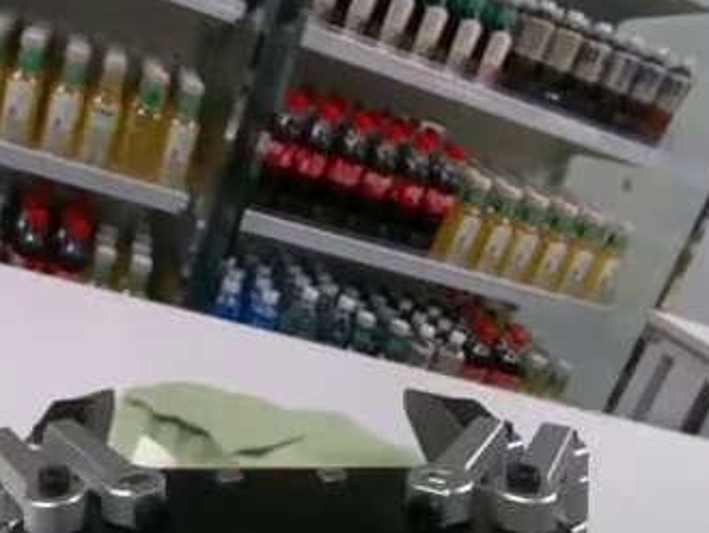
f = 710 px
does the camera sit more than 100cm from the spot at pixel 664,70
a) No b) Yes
b
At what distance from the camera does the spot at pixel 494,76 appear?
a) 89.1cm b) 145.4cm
b
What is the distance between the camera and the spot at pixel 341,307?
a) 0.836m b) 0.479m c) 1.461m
c
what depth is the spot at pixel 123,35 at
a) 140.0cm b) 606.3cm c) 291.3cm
a
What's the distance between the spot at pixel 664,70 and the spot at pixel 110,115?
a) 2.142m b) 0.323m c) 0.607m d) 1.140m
d
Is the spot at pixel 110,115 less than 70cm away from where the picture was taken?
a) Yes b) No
b
